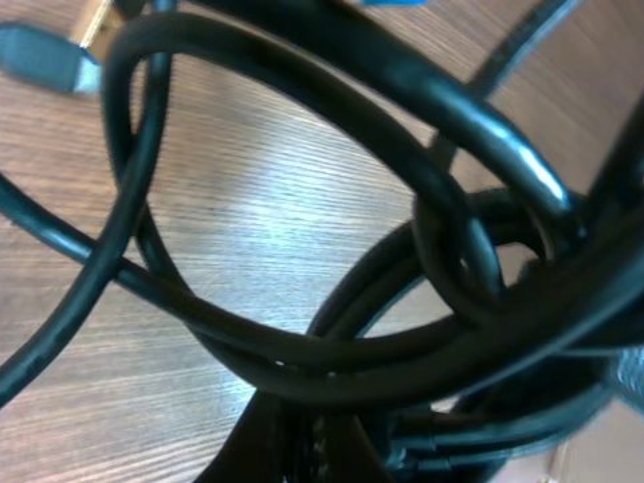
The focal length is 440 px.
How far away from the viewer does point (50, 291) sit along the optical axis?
0.179 meters

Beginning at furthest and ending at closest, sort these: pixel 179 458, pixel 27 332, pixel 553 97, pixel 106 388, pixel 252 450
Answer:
pixel 553 97, pixel 179 458, pixel 106 388, pixel 27 332, pixel 252 450

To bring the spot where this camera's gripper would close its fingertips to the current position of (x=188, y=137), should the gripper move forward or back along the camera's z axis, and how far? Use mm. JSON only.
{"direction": "forward", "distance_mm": 106}

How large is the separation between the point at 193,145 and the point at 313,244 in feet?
0.323

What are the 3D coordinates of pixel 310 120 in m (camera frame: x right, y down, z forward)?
(-0.007, -0.068, 0.245)

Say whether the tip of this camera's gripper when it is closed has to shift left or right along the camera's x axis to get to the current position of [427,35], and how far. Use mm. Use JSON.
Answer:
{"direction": "right", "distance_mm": 74}

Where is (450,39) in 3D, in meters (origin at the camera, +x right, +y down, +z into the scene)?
(0.087, -0.139, 0.302)

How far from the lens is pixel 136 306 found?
206mm

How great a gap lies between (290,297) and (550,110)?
320 mm

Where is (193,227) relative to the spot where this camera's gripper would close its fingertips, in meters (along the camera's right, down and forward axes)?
(-0.059, -0.041, 0.120)

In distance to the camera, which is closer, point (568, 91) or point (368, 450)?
point (368, 450)

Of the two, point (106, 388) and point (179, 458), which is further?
point (179, 458)

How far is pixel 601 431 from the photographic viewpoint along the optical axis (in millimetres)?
710

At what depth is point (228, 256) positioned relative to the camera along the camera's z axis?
0.233 meters

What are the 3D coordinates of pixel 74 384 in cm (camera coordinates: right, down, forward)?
(-11.6, 6.7, 19.6)

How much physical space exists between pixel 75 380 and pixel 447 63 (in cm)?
29.8

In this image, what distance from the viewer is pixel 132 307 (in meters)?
0.205

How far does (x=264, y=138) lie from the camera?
22.9cm

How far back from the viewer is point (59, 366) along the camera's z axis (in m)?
0.189

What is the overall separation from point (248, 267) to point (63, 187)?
0.338 ft

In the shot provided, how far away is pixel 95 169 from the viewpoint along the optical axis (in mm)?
179

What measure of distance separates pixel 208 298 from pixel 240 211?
0.050 m

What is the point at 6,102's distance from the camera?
153 mm

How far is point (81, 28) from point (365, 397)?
172 mm

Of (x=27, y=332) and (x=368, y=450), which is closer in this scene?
(x=368, y=450)

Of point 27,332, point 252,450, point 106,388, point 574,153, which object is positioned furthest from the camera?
point 574,153

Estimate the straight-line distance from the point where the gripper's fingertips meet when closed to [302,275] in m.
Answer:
0.177
